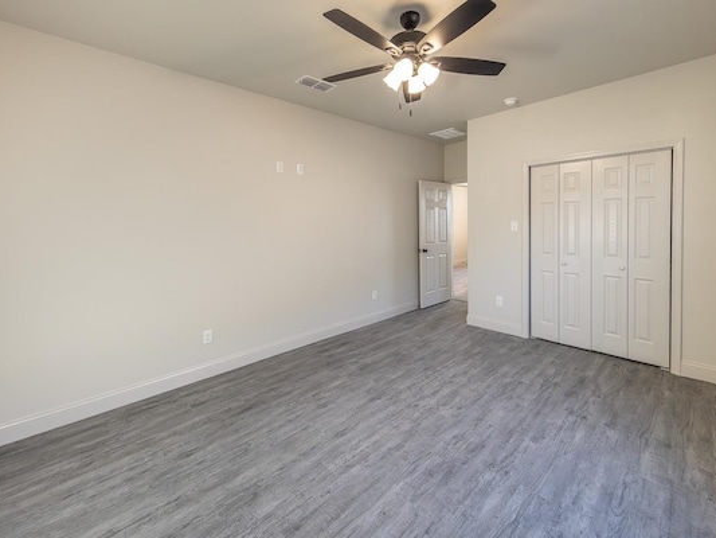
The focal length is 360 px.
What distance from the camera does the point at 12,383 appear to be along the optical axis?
2500 mm

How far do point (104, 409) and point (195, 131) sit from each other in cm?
246

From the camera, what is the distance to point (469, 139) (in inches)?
186

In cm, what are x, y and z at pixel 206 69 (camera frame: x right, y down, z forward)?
(-132, -173, 312)

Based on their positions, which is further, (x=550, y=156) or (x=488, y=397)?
(x=550, y=156)

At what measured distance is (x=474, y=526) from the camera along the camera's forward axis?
170 centimetres

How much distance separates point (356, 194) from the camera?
478 centimetres

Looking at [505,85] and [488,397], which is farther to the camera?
[505,85]

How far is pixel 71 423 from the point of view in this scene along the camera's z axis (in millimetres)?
2704

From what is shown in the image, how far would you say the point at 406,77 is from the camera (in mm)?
2324

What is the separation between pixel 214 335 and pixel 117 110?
2062mm

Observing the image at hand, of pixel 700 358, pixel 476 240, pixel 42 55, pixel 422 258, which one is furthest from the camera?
pixel 422 258

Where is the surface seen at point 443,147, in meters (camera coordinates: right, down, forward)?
(1.49, -2.11, 6.22)

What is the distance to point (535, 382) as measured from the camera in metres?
3.19

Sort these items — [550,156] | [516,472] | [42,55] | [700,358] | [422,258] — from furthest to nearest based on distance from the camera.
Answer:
[422,258] → [550,156] → [700,358] → [42,55] → [516,472]

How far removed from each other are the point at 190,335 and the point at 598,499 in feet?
10.6

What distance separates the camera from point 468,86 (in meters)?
3.53

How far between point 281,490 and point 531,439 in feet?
5.32

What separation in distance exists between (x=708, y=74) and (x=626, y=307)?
6.96ft

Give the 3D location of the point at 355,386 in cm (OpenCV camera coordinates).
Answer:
(-2, 104, 318)

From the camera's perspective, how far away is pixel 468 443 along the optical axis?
7.70 ft

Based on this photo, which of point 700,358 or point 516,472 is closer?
point 516,472

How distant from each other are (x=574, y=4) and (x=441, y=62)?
2.90 ft
